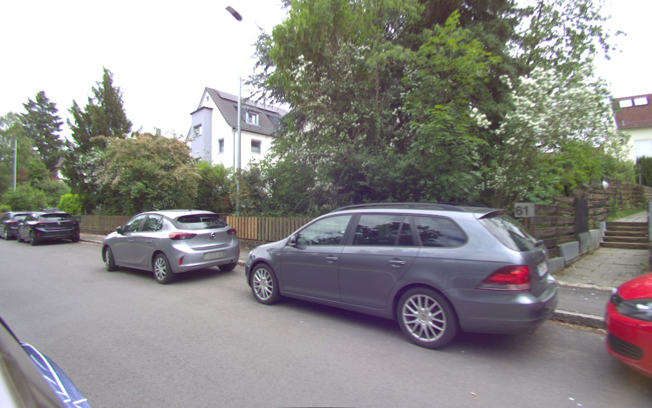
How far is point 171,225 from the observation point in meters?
6.70

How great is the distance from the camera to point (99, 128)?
61.7 ft

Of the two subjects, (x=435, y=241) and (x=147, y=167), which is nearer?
(x=435, y=241)

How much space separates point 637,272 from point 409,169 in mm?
4755

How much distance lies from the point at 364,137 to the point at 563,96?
4808 mm

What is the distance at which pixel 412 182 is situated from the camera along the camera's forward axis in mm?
7662

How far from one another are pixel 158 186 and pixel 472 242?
15365 mm

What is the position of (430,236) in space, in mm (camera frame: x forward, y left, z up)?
(3656, -1185, -354)

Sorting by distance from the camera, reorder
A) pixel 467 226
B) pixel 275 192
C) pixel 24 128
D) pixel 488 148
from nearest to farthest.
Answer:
pixel 467 226 → pixel 488 148 → pixel 275 192 → pixel 24 128

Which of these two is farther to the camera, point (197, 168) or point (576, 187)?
point (197, 168)

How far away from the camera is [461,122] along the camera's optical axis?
6.91 m

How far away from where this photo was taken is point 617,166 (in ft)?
46.2

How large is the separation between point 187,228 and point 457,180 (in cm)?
574

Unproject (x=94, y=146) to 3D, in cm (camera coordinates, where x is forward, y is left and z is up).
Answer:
(1859, 1244, 302)

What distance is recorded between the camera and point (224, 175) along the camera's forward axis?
25222mm

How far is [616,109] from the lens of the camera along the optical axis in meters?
6.12

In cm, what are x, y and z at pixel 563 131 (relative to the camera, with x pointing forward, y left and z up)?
(596, -427, 122)

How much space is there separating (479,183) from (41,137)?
76.9 metres

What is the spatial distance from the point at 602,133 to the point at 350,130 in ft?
17.7

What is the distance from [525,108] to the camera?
5.79 meters

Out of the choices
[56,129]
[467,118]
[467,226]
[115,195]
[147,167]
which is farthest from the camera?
[56,129]

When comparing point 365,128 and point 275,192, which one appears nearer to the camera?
point 365,128

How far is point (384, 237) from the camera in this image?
3.78 m
